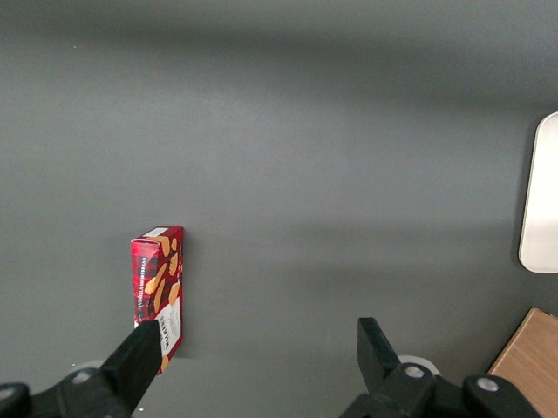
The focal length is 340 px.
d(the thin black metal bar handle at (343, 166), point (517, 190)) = no thin black metal bar handle in view
